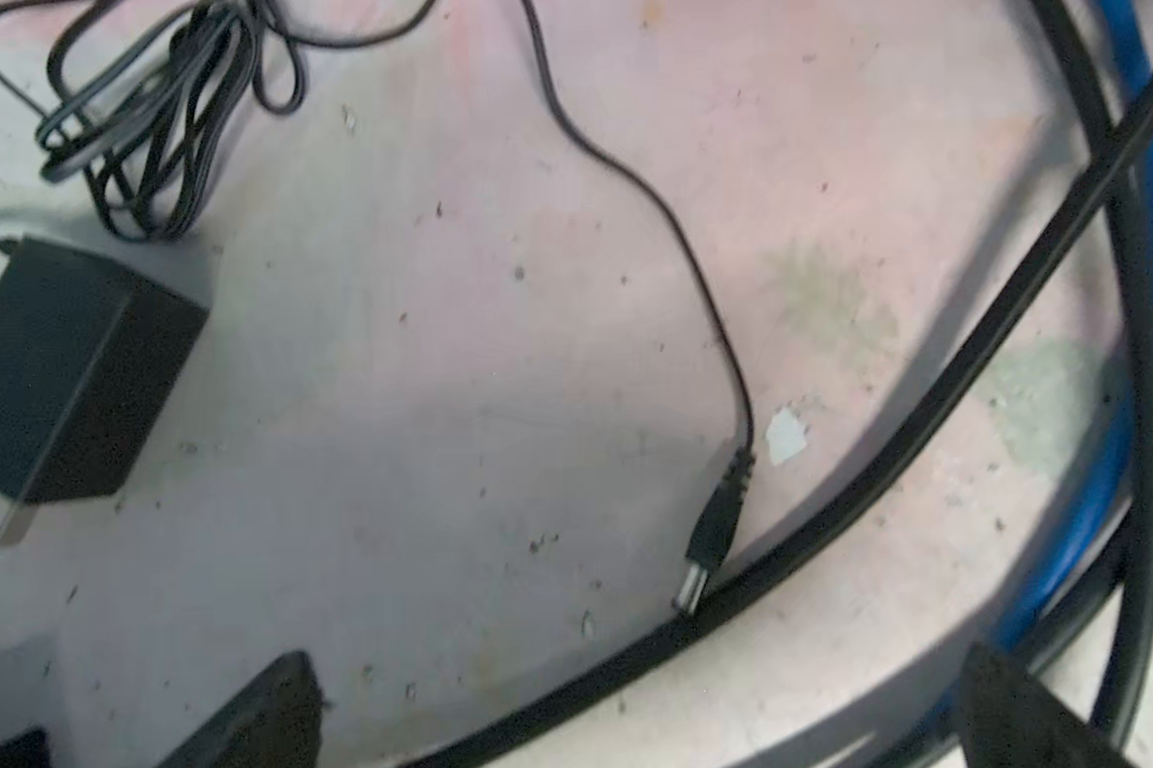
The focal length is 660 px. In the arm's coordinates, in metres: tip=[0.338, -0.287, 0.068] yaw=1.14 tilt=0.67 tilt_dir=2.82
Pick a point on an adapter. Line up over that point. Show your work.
Adapter: at (56, 373)
Going straight down, the gripper lands at: (648, 587)
Offset right in the picture ~ -0.131 m
Offset up in the picture ~ 0.045 m
Picture right, in the arm's axes = (cos(yaw), sin(yaw)) = (cos(1.14), sin(1.14)) = (0.418, 0.909)
Picture up, in the arm's axes = (-sin(yaw), cos(yaw)) = (-0.909, 0.418)
Move = offset right * picture right + offset up * picture up = -0.131 * (0.418, 0.909) + 0.045 * (-0.909, 0.418) = (-0.096, -0.100) m
Goal = tip + move = (0.338, -0.287) + (-0.096, -0.100) = (0.242, -0.387) m
Distance to move = sqrt((-0.096)**2 + (-0.100)**2) = 0.139 m
Lined up before moving (within 0.02 m)? 0.139 >= 0.02, so no
